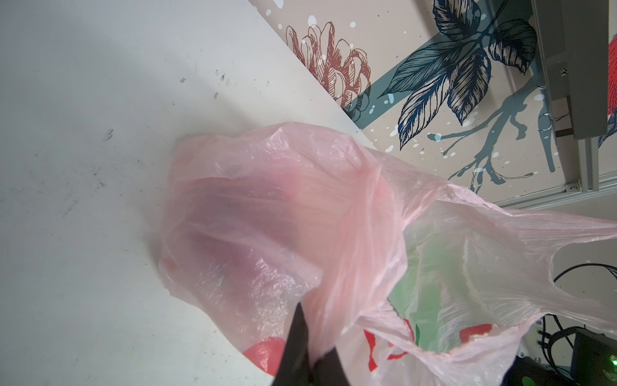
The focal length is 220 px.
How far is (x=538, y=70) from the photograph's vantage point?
467 mm

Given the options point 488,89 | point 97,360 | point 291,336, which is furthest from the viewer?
point 488,89

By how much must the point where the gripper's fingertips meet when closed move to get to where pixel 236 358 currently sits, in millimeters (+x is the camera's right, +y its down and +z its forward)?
(-67, 101, 113)

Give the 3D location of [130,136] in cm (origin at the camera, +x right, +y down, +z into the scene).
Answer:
(-16.6, -4.5, 20.3)

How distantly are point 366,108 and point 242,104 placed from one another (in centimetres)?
37.4

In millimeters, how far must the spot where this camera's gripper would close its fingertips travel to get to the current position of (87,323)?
164

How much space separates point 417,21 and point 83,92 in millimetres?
536

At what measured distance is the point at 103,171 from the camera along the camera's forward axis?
0.593 feet

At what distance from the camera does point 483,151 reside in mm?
641

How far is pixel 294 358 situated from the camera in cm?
6.5

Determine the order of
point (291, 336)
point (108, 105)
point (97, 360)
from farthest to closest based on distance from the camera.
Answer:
point (108, 105), point (97, 360), point (291, 336)

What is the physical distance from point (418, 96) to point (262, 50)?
0.39 meters

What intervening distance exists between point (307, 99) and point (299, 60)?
0.332 feet

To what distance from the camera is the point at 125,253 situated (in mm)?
174

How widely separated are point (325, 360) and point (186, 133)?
25.2 centimetres

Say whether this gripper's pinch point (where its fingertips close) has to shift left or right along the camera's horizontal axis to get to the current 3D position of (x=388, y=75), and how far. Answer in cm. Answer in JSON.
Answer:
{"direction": "right", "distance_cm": 19.3}

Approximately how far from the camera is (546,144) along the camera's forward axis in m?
0.59

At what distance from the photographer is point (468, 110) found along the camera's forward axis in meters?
0.56

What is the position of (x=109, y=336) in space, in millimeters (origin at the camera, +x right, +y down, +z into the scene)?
(-141, 99, 154)

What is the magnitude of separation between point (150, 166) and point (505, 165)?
890 mm

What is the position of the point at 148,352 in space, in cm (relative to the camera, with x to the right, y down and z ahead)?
(-12.2, 11.7, 16.5)

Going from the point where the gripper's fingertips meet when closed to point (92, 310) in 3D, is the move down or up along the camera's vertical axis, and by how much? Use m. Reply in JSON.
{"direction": "down", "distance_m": 0.030}

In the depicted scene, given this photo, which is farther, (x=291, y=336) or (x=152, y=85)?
(x=152, y=85)

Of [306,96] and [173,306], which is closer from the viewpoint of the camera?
[173,306]

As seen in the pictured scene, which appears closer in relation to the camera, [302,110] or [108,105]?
[108,105]

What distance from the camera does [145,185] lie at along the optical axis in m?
0.20

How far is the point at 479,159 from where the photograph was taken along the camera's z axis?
663 mm
